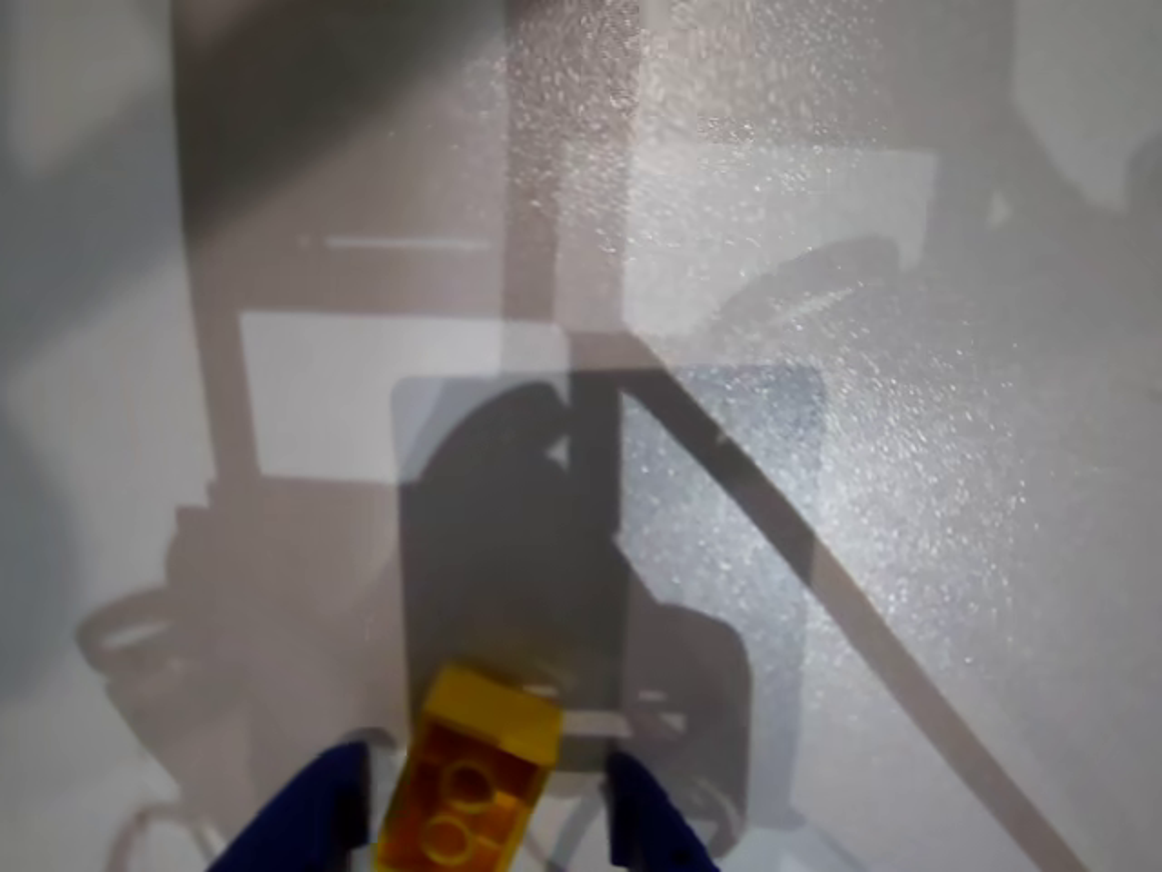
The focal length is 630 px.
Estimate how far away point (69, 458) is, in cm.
12.3
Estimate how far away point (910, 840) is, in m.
0.129
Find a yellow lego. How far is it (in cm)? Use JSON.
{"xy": [494, 789], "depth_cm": 11.3}
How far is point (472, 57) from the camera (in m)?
0.101
